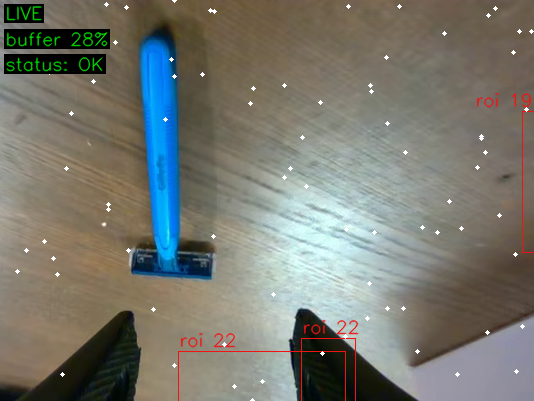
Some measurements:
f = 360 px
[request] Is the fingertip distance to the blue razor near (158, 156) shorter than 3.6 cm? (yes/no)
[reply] No
